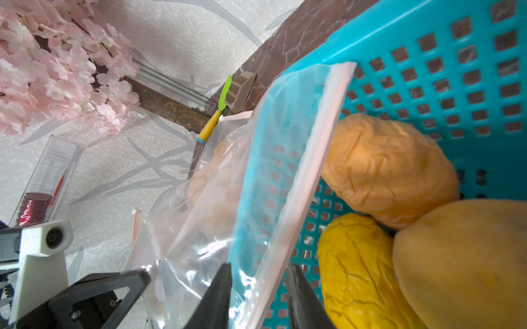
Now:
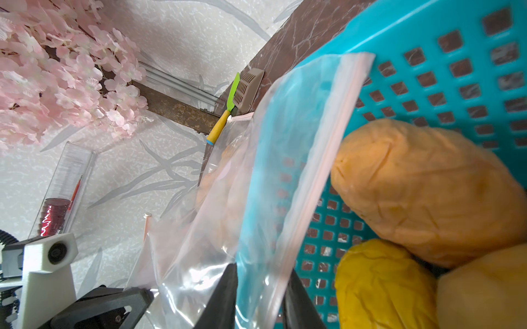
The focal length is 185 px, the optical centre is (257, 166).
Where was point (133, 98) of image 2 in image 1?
[125, 94]
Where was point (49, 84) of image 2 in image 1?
[39, 74]
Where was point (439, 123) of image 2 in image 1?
[398, 118]
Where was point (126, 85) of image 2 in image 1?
[119, 80]
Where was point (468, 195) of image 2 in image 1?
[414, 169]
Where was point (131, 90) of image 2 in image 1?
[124, 86]
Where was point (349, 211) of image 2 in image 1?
[330, 194]
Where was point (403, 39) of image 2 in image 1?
[368, 51]
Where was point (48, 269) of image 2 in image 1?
[46, 252]
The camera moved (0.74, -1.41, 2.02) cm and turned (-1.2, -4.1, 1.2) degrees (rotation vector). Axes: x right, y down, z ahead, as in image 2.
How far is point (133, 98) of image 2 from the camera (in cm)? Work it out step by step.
In image 1: (125, 94)
Lens distortion: small
Without the rotation = (125, 94) rotated by (1.2, 4.1, -1.2) degrees = (142, 96)
Parallax in x = 142 - 133 = 9 px, too small to triangulate
Depth by eye: about 41.4 cm
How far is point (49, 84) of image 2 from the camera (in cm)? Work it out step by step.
In image 1: (39, 74)
Lens distortion: small, but non-square pixels can throw off triangulation
Depth by eye: about 33.2 cm
